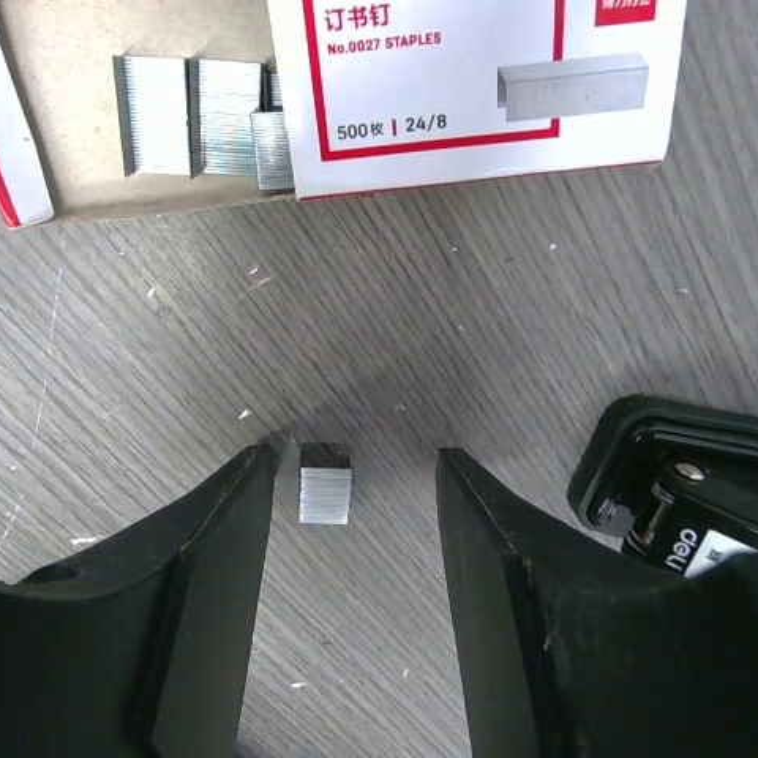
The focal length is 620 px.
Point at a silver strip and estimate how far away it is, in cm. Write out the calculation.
Location: (608, 82)
Endpoints: (498, 95), (646, 79)
Size in pixels = √((646 - 498)² + (95 - 79)²) = 149 px
Physical size ≈ 2.6 cm
Depth = focal length · physical size / size in pixels = 620 · 2.6 / 149 = 10.8 cm
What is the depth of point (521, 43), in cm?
10.3
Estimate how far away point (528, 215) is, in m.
0.128
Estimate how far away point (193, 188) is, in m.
0.121
